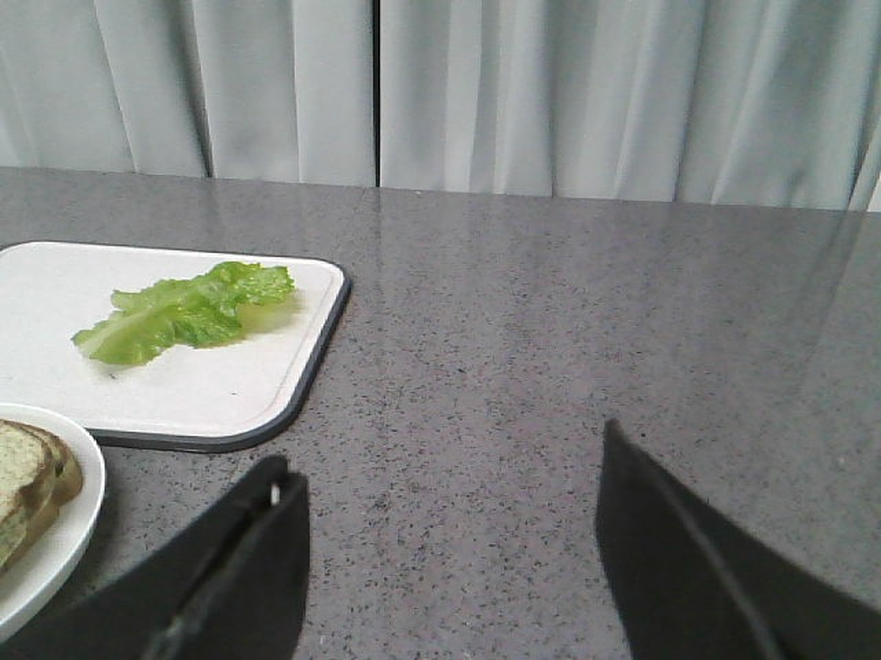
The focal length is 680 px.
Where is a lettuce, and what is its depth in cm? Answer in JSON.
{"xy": [185, 314], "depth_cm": 48.8}
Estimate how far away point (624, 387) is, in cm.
46.3
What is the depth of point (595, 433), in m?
0.420
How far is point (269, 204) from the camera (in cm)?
73.4
